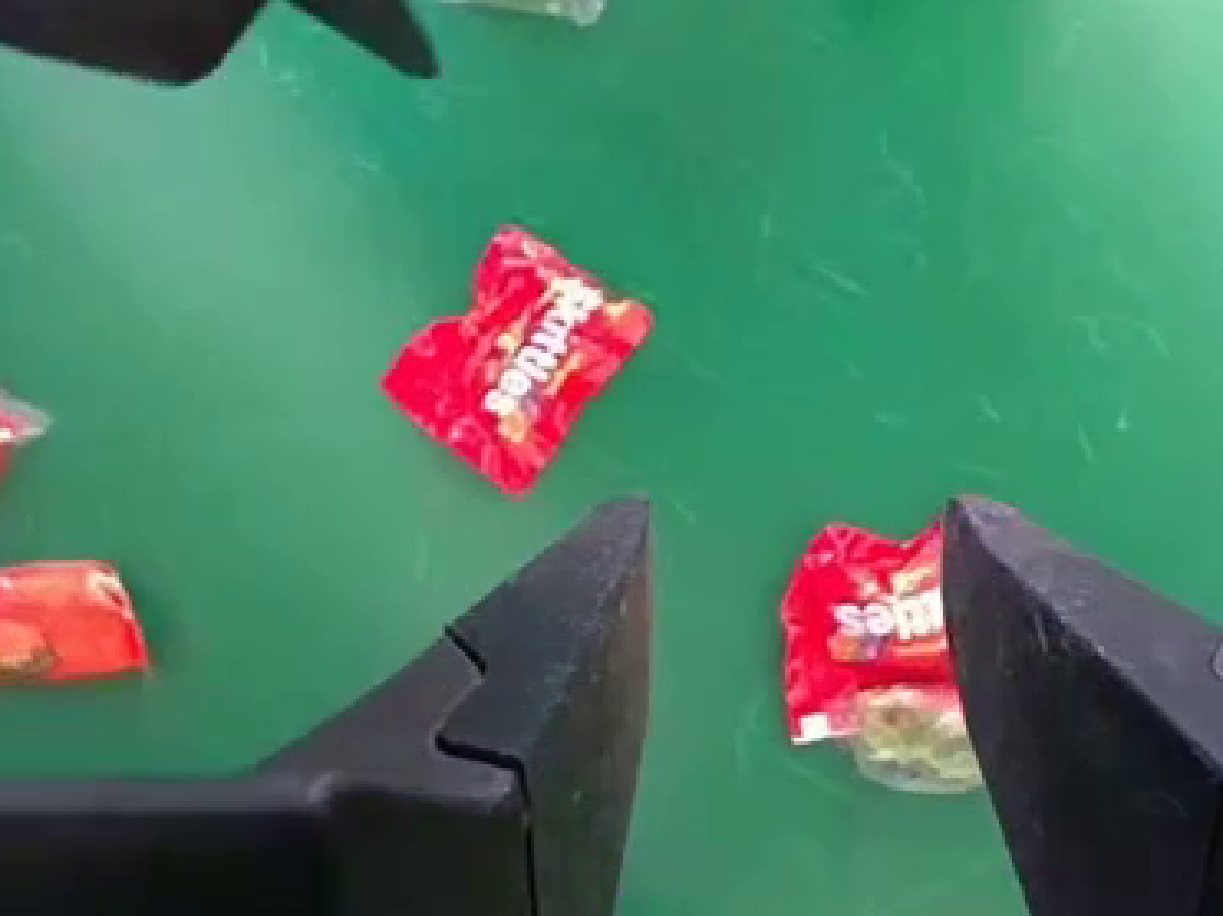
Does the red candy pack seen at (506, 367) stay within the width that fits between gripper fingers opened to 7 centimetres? Yep
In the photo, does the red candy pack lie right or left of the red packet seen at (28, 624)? right
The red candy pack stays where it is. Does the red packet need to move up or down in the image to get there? up
